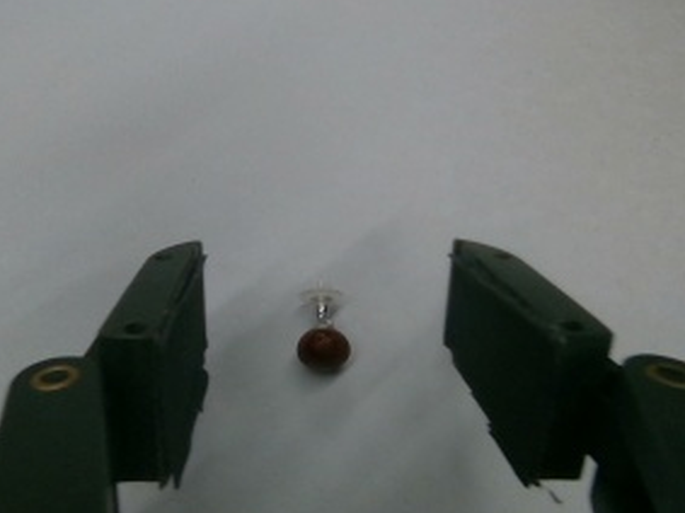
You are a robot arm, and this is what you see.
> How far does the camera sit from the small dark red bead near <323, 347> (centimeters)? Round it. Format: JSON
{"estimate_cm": 12}
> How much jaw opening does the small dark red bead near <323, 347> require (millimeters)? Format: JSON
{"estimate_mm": 11}
